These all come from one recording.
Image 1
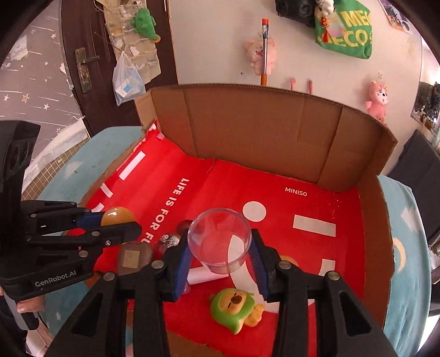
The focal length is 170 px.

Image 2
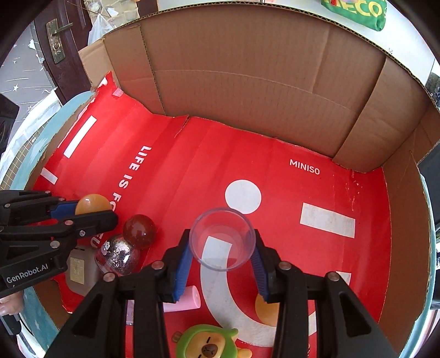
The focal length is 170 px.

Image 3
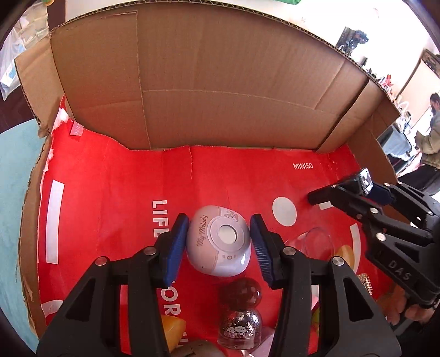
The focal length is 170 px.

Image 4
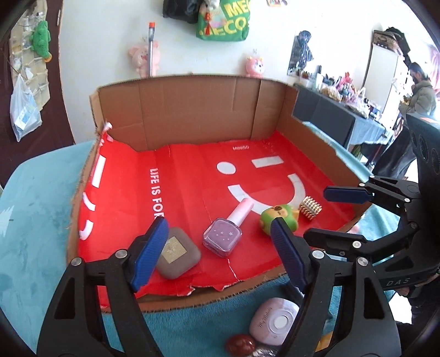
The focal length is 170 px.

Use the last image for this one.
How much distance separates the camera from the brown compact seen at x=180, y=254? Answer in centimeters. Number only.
15.1
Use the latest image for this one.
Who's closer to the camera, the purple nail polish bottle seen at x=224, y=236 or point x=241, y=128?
purple nail polish bottle seen at x=224, y=236
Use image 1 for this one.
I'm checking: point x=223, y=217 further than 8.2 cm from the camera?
Yes
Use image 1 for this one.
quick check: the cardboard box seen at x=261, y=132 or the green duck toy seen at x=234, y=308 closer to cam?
green duck toy
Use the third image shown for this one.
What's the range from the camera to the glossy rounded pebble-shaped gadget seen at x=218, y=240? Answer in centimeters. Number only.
10.4
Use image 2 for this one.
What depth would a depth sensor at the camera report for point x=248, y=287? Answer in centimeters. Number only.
11.2
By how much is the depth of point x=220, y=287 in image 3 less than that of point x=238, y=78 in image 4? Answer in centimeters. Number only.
15.1
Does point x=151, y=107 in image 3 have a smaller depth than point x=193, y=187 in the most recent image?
Yes
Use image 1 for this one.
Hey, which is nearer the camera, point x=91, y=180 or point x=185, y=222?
point x=185, y=222
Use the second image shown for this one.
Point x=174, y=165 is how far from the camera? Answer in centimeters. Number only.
15.8
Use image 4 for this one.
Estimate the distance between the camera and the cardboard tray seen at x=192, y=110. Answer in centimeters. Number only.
27.8
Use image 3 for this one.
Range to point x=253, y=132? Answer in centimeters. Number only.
16.9
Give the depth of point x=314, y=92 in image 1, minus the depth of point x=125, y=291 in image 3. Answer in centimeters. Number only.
70.8
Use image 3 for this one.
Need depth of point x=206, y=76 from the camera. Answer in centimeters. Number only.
10.7
